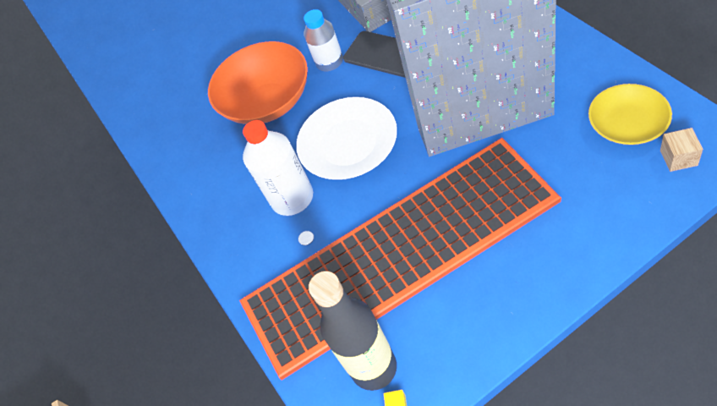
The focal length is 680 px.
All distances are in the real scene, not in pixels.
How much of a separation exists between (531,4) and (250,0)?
25.59 inches

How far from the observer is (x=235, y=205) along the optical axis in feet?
3.398

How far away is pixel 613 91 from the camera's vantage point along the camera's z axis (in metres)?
0.971

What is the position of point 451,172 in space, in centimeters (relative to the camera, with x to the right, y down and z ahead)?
(13.0, -4.2, 96.2)

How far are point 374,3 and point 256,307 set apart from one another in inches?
21.44

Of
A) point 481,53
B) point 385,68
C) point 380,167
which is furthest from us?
point 385,68

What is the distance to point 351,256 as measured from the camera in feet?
3.035

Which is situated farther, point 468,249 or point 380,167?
point 380,167

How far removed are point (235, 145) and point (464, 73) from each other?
409mm

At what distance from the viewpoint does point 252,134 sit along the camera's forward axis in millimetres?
886

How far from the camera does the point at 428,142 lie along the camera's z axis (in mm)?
975

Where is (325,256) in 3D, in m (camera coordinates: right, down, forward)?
(-0.044, 0.073, 0.930)

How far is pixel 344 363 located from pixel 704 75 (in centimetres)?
156.7

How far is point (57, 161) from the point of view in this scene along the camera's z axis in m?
2.277

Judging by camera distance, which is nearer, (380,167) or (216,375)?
(380,167)

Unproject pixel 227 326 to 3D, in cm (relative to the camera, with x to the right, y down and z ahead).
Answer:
(-34.2, 32.5, 179.2)

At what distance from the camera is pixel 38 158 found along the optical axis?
230.7 centimetres

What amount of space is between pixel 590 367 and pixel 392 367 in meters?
0.868

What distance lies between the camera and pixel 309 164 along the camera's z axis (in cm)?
102.6

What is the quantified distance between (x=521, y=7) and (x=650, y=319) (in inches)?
39.69

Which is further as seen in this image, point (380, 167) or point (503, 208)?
point (380, 167)

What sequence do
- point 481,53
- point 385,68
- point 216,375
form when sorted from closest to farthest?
1. point 481,53
2. point 385,68
3. point 216,375

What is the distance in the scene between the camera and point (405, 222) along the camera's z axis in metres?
0.932
